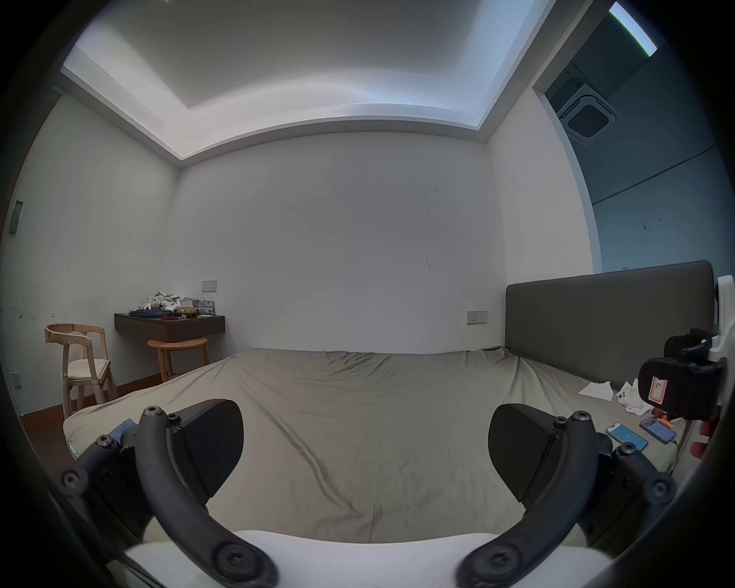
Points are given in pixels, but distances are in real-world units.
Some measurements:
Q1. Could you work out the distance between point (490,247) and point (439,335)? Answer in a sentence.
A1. It's about 81 cm.

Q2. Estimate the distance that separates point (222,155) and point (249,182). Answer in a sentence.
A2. It comes to 62 cm.

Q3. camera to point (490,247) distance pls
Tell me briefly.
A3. 154 cm, roughly.

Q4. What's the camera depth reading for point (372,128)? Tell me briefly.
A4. 157 cm.

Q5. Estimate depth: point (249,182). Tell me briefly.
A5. Around 159 cm.

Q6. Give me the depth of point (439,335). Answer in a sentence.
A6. It's 153 cm away.

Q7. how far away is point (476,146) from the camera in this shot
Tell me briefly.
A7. About 157 cm from the camera.

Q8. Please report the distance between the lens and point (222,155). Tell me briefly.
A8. Roughly 161 cm.

